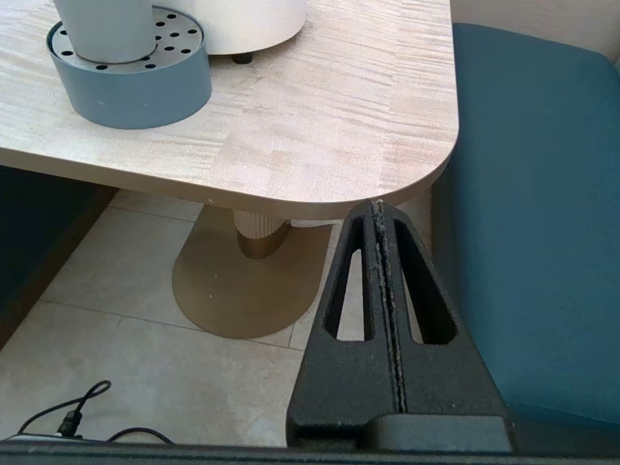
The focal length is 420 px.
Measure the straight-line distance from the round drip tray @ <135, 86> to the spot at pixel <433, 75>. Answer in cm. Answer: 29.8
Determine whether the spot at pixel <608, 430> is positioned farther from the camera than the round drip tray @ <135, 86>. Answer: Yes.
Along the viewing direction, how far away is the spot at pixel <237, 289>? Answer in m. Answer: 1.090
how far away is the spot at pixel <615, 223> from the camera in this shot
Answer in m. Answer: 0.755
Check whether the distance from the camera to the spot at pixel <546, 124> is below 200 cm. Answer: Yes.
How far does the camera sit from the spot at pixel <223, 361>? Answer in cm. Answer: 96.6
